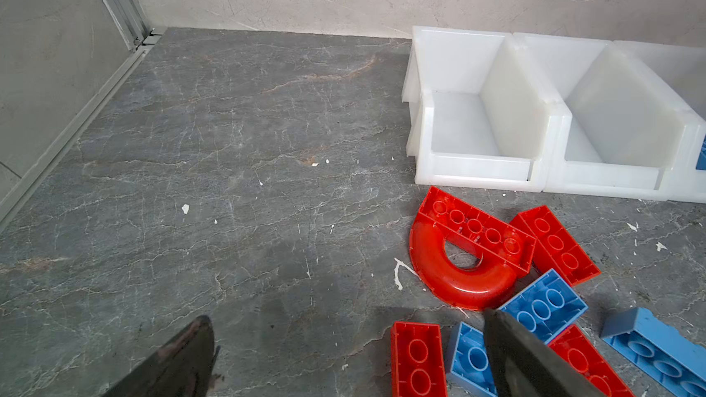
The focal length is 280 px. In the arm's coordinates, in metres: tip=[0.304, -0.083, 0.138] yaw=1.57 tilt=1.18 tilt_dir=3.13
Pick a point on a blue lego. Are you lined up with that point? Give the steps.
Blue lego: at (547, 306)
Going straight down, the gripper lands at: (341, 387)
Gap right in the image ≈ 0.151 m
Gap up in the image ≈ 0.044 m
Image right, in the arm's axes = (cos(yaw), sin(yaw)) = (cos(1.57), sin(1.57)) = (0.001, 1.000)
Image up, in the arm's axes = (-sin(yaw), cos(yaw)) = (-1.000, 0.001)
Move = gap right × image right + gap up × image up = 0.151 × (0.001, 1.000) + 0.044 × (-1.000, 0.001) = (-0.044, 0.151) m
New position = tip + move = (0.304, -0.083) + (-0.044, 0.151) = (0.260, 0.068) m
Length of the move = √((-0.044)² + 0.151²) = 0.157 m
Lined up (within 0.02 m)? 0.157 ≥ 0.02, so no
